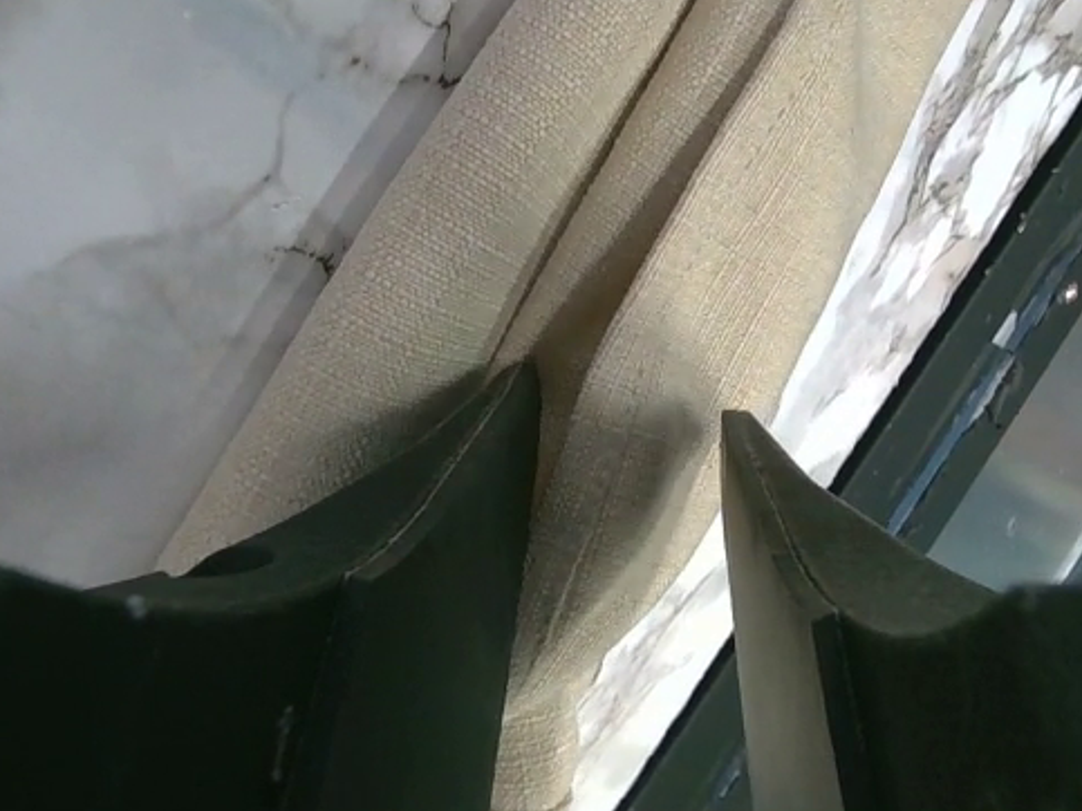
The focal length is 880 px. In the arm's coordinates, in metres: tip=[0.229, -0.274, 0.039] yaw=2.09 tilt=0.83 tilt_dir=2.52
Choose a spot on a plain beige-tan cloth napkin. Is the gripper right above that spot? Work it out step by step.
Plain beige-tan cloth napkin: at (628, 207)
Going straight down, the gripper lands at: (624, 428)
Gap right in the picture ≈ 0.010 m
Gap up in the picture ≈ 0.034 m
Picture right, in the arm's axes = (cos(yaw), sin(yaw)) = (cos(2.09), sin(2.09)) = (-0.496, 0.868)
Picture up, in the arm's axes = (-sin(yaw), cos(yaw)) = (-0.868, -0.496)
Move = gap right × picture right + gap up × picture up = 0.010 × (-0.496, 0.868) + 0.034 × (-0.868, -0.496) = (-0.034, -0.008) m
Goal = tip + move = (0.229, -0.274) + (-0.034, -0.008) = (0.195, -0.282) m
Distance to move = √((-0.034)² + (-0.008)²) = 0.035 m
Lined up (within 0.02 m)? 0.035 ≥ 0.02, so no
